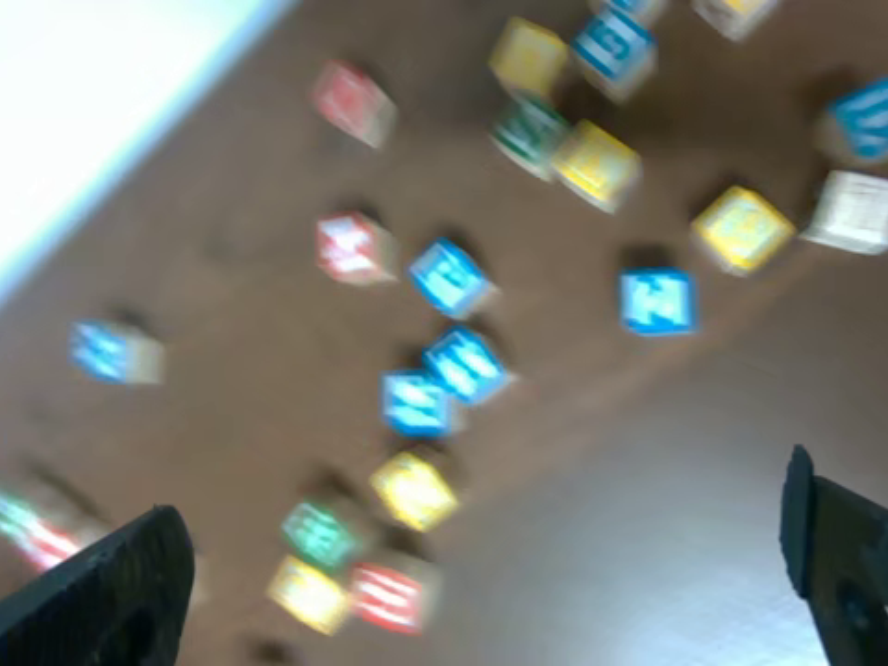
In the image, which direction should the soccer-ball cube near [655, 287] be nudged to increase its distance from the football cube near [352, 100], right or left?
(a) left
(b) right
b
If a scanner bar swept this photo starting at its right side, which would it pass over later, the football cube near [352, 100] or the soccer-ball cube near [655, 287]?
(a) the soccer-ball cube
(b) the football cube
b
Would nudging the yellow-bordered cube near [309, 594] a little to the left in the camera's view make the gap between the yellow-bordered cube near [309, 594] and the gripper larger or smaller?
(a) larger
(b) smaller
a
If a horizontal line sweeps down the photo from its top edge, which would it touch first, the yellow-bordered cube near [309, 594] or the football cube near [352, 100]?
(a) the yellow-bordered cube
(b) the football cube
b
